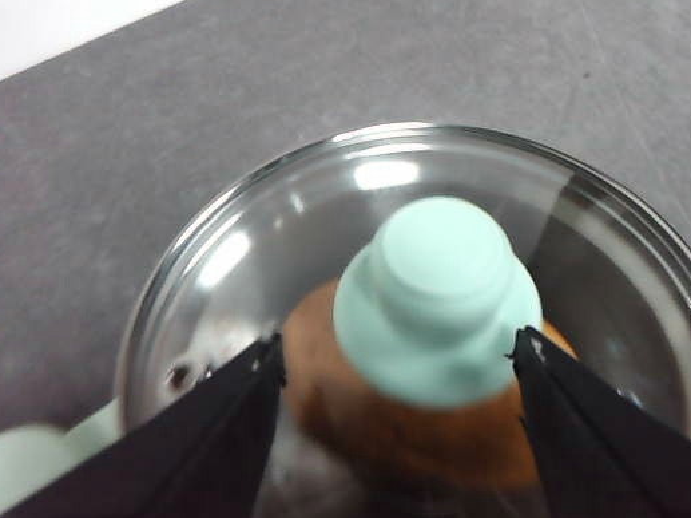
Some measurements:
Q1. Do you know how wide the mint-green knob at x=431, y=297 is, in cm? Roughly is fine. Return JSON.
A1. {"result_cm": 5}

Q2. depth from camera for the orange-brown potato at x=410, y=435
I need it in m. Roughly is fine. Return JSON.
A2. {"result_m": 0.15}

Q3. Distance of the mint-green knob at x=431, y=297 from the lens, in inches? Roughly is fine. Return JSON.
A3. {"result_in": 5}

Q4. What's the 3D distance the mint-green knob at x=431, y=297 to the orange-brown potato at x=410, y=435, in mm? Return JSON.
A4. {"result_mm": 42}

